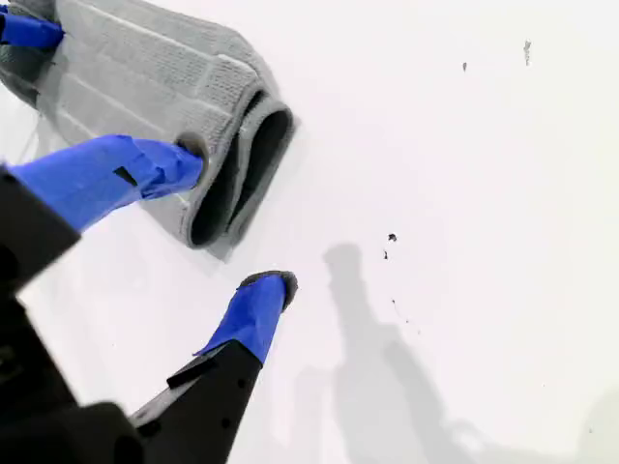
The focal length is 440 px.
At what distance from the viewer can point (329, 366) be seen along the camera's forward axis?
20.9cm

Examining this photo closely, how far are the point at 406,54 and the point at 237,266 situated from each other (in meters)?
0.135

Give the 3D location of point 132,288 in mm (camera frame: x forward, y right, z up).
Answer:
(288, -118, -38)

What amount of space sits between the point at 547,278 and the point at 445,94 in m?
0.080

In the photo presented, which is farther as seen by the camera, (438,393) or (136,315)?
(136,315)

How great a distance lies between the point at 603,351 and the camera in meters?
0.151

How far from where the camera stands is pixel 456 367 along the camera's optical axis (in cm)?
17.6

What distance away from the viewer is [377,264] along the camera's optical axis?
0.636 ft

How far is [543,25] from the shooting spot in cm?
15.4

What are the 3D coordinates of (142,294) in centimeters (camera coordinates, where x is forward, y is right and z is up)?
(28.2, -11.0, -4.1)

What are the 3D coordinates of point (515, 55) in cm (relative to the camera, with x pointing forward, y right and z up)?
(15.9, 7.3, 6.4)

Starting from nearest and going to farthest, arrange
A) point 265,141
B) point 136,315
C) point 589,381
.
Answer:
point 589,381, point 265,141, point 136,315

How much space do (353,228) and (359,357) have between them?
59 millimetres

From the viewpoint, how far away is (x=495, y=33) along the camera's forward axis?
16.2 cm

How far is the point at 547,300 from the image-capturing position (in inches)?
6.24

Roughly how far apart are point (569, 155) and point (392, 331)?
9.7 cm

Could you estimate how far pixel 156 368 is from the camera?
273 mm

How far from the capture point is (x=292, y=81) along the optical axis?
0.212m

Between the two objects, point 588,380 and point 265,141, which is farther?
point 265,141

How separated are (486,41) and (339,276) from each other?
0.374 ft

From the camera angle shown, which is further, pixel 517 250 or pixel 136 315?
pixel 136 315

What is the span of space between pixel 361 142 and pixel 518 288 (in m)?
0.087

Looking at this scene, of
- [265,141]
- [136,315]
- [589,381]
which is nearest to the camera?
[589,381]
